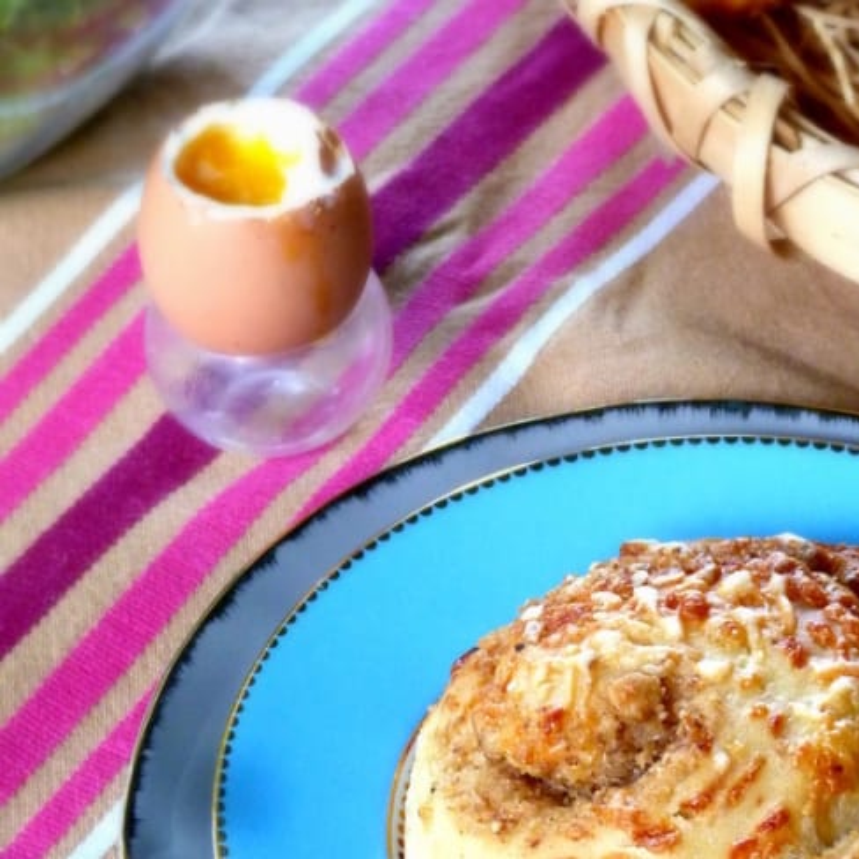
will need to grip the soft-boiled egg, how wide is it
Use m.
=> roughly 0.045 meters
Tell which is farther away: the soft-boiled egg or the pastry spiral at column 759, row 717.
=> Probably the soft-boiled egg.
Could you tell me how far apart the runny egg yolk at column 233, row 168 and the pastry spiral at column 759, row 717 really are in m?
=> Just about 0.173 meters.
